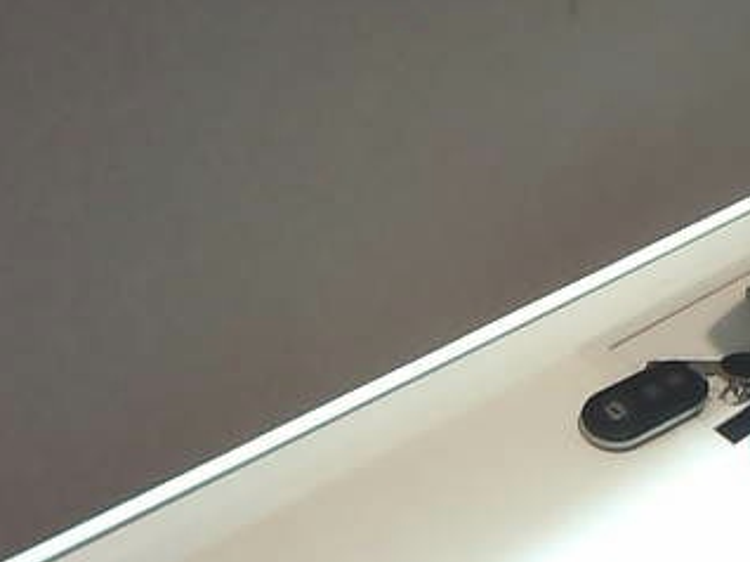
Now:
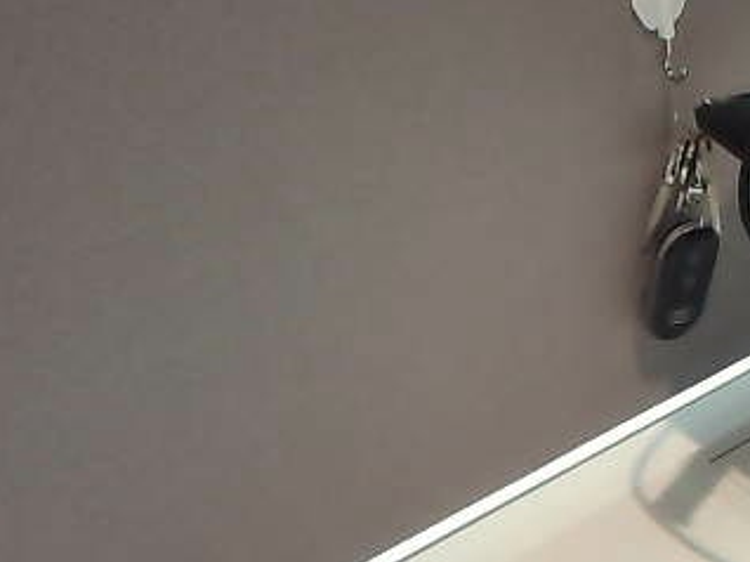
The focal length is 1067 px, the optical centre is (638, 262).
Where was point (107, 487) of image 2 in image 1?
out of view
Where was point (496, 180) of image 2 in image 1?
[389, 45]
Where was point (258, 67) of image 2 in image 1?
out of view
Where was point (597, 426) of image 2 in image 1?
[495, 310]
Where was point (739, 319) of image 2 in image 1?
[642, 206]
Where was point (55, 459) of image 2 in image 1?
out of view
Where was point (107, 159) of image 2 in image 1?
out of view
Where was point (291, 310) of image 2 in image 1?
[163, 174]
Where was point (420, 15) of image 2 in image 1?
out of view
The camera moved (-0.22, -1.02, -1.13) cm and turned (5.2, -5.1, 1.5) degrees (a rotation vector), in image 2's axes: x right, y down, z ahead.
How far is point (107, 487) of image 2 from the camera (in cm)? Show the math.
Match in image 1: out of view, so can't triangulate
Depth ≈ 39.3 cm
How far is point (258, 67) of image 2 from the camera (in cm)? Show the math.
Match in image 1: out of view, so can't triangulate
Depth ≈ 36.3 cm
